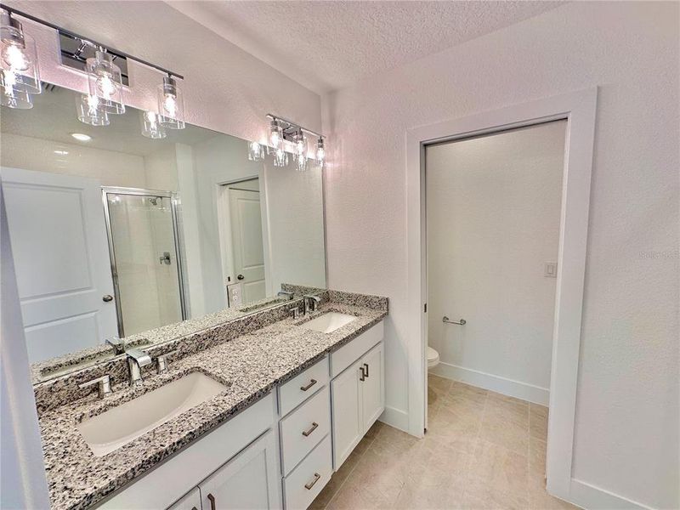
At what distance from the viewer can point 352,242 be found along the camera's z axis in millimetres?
2070

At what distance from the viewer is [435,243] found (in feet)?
8.58

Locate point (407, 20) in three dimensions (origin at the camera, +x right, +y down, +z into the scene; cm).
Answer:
(33, -115, 138)

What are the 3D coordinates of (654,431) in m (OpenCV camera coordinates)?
(1.45, 0.81, 1.29)

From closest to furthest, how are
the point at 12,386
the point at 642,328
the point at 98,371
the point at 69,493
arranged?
the point at 12,386 → the point at 69,493 → the point at 98,371 → the point at 642,328

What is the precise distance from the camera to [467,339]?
2.54 meters

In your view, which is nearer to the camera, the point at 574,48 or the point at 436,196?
the point at 574,48

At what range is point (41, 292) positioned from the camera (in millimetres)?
980

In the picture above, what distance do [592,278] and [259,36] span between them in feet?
6.79

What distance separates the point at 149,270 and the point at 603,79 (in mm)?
2215

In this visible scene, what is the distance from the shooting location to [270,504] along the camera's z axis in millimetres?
1147

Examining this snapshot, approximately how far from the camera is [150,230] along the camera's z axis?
128 cm

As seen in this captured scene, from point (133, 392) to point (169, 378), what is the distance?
123 millimetres

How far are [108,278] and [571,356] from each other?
2.17 meters

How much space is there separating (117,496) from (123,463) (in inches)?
2.9

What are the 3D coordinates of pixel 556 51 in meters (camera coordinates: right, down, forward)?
(1.03, -0.97, 1.33)

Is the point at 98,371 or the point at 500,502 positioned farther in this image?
the point at 500,502

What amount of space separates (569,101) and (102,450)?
7.67 feet

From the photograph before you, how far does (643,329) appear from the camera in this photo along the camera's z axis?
4.18 feet

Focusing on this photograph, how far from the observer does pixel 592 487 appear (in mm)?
1438

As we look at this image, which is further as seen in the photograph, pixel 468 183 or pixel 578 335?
pixel 468 183

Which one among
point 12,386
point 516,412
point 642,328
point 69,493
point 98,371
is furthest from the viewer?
point 516,412

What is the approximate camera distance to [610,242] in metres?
1.29
